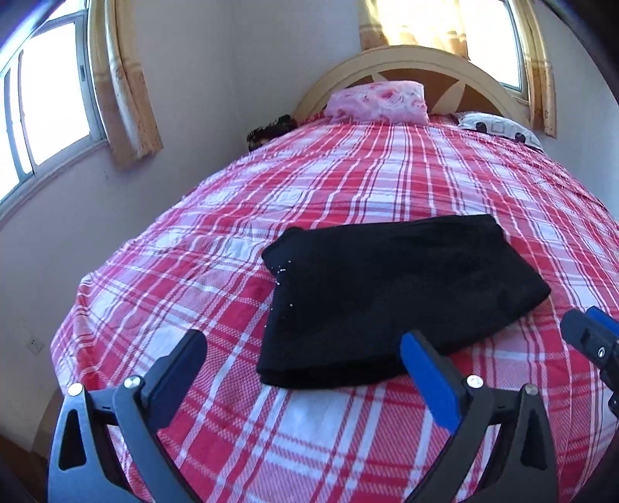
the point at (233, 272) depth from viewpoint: 28.1 centimetres.
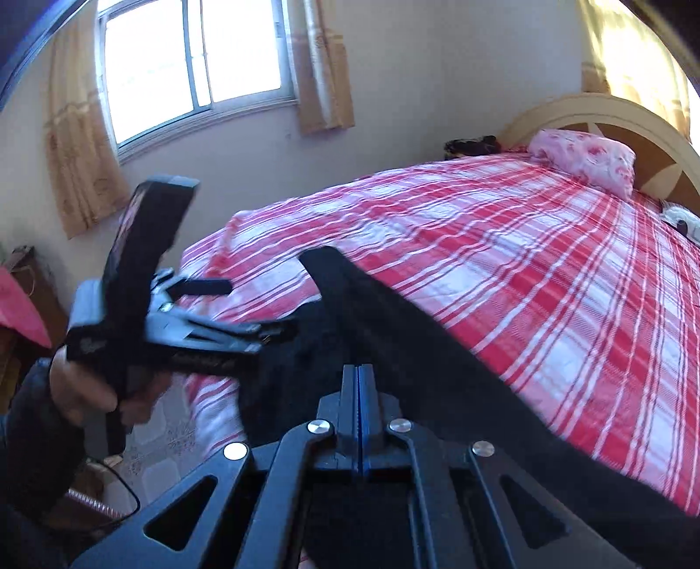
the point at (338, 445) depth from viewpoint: 7.6 centimetres.
